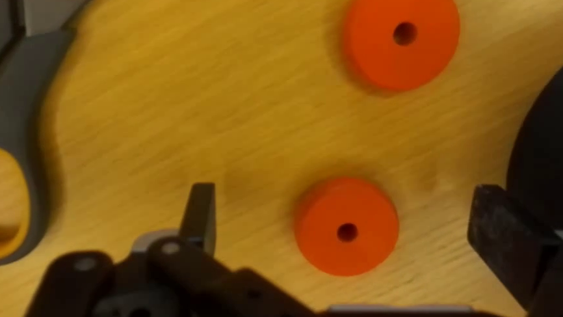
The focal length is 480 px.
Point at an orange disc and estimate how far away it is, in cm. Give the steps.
Location: (401, 33)
Opposite edges: (344, 31), (459, 31)
Size in pixels = 459 - 344 = 115 px
Real size ~ 3.6 cm
Distance = focal length * real size / size in pixels = 480 * 3.6 / 115 = 15.0 cm
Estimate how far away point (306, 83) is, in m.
0.163
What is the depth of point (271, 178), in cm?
17.3
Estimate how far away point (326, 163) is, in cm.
17.2
